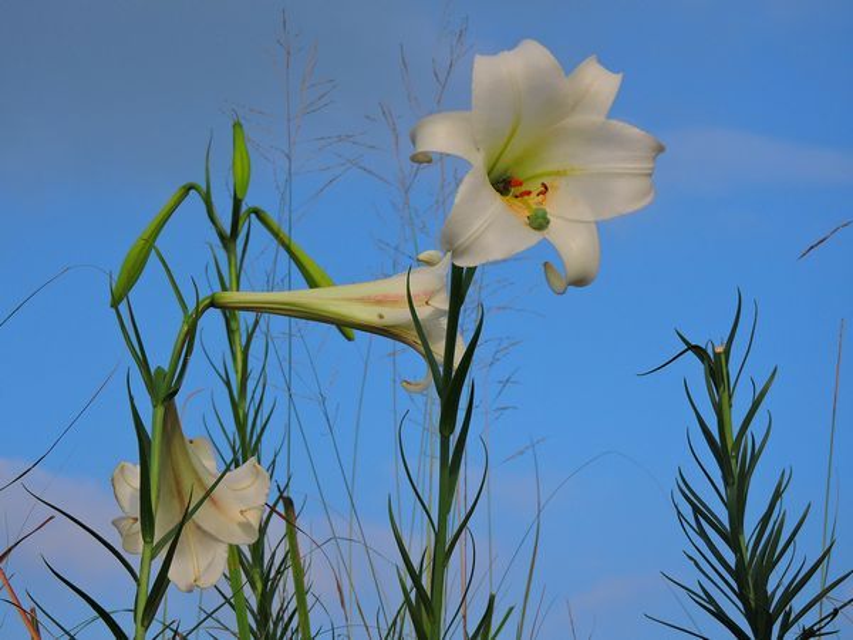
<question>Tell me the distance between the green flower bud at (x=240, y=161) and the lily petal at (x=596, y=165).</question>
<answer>35.3 centimetres</answer>
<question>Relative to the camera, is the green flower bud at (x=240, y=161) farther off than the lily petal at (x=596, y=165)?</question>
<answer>yes</answer>
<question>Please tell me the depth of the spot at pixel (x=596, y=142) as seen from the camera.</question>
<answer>69.2 centimetres</answer>
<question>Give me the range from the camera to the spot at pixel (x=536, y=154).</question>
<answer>69.8 centimetres</answer>
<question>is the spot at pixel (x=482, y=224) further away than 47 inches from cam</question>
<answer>no</answer>
